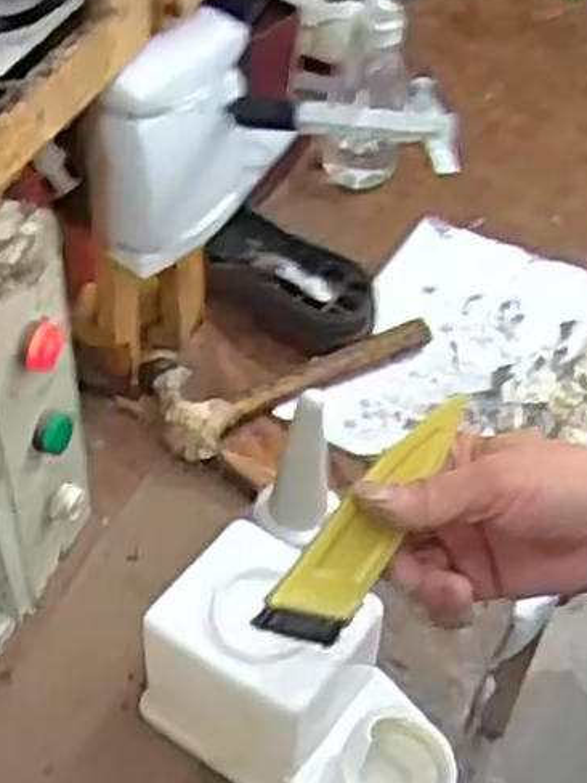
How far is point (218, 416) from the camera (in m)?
0.908
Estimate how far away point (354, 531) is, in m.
0.476
